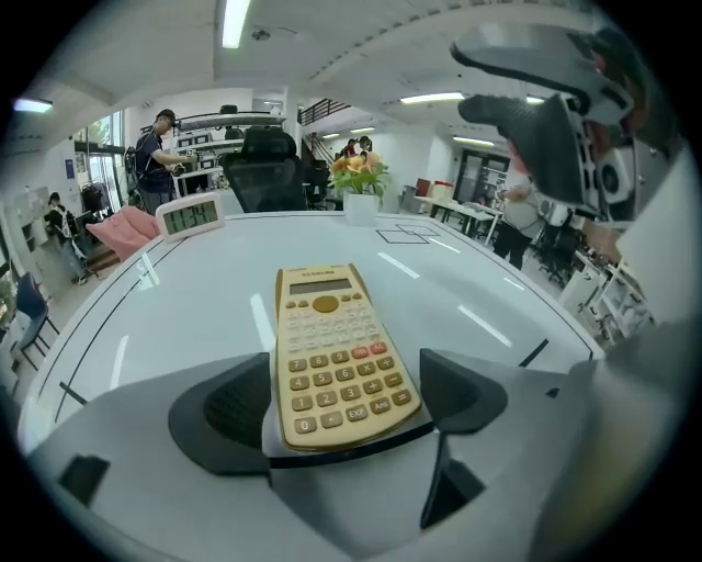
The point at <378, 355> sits 3.8 inches from the camera.
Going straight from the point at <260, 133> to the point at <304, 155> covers 183.1 inches.
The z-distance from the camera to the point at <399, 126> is 143.3 inches.
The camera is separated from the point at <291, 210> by 37.1 inches.
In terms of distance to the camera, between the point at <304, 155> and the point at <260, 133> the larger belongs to the point at <304, 155>.
